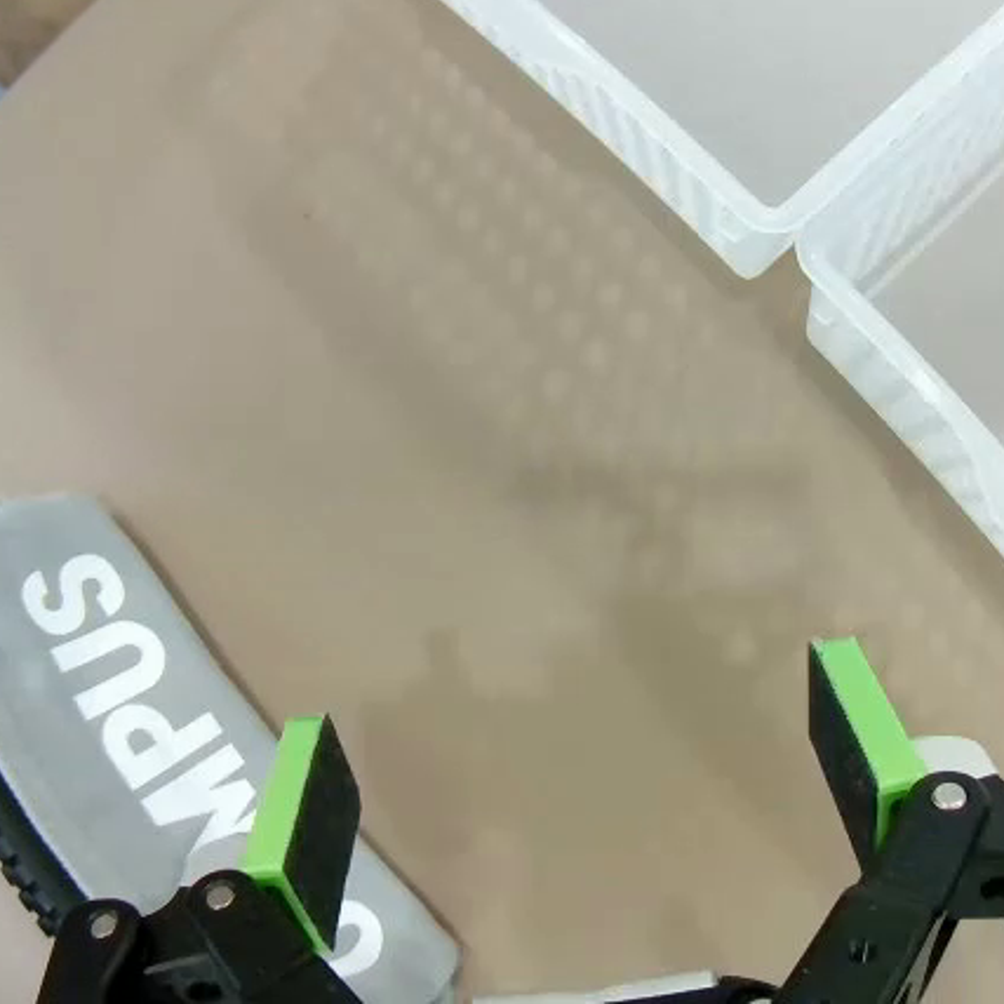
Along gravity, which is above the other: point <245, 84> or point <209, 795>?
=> It's point <209, 795>.
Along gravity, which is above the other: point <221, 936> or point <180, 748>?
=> Point <221, 936> is higher.
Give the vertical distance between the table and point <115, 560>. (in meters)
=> Its height is 0.020m.
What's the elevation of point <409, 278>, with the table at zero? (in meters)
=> It's 0.000m up.
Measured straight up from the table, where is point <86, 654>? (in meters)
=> Its height is 0.042m.
